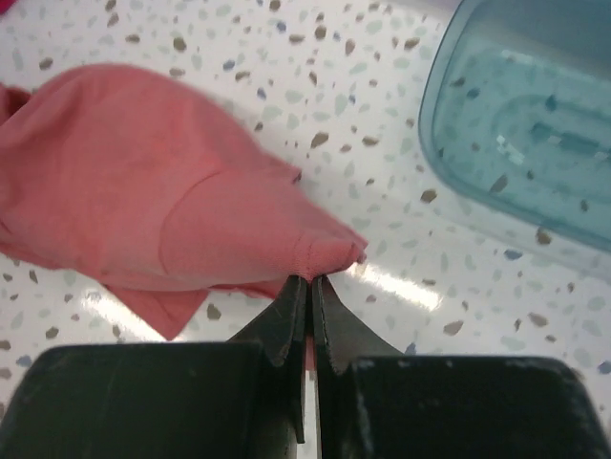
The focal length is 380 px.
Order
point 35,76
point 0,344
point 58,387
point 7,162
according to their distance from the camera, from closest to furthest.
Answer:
point 58,387
point 7,162
point 0,344
point 35,76

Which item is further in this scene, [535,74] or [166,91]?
[535,74]

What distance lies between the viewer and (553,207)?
0.41 meters

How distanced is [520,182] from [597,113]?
125 millimetres

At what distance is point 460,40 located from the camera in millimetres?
386

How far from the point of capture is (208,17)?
1.548 ft

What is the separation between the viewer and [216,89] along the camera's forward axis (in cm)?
45.6

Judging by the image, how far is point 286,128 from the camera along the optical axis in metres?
0.44

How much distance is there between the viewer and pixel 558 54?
43.7cm

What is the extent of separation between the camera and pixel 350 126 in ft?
1.45

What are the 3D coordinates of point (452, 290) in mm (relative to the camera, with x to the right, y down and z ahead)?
(151, 59, 407)

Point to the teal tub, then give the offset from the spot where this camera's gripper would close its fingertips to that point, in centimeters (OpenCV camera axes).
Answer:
(516,124), offset (23.6, -14.6, 28.2)

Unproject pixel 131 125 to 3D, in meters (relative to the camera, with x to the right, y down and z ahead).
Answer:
(-0.191, -0.115, 0.392)

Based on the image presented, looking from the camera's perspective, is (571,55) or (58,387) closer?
(58,387)

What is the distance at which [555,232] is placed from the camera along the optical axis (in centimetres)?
41.1

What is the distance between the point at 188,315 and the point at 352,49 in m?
0.37

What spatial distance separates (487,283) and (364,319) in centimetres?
14.0

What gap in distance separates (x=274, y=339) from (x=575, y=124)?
19.28 inches
